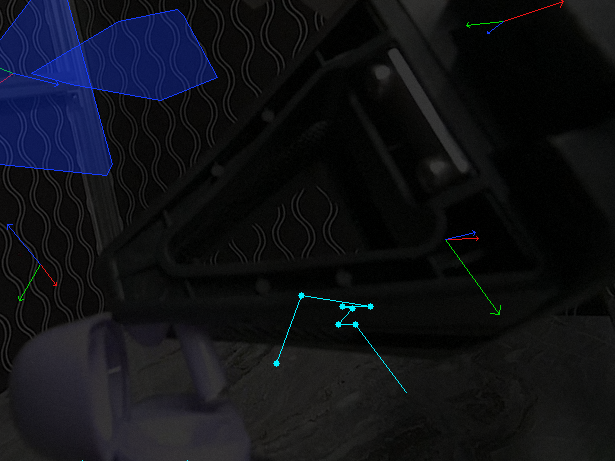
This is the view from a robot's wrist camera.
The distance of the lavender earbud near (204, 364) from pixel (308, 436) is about 45.6 cm.
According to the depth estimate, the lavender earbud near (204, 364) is 10.5 cm from the camera.
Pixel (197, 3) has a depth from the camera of 77.9 cm.
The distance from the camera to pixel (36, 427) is 7.8 cm.
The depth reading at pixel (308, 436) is 53.3 cm.
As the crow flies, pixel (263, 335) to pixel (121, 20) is 85.8 cm.
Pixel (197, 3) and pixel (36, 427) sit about 79.5 cm from each other.
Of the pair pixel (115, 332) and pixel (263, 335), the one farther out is pixel (263, 335).
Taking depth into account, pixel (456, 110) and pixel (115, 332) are 7.2 cm apart.
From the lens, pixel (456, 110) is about 10.4 cm away.
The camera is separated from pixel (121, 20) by 83.3 cm.
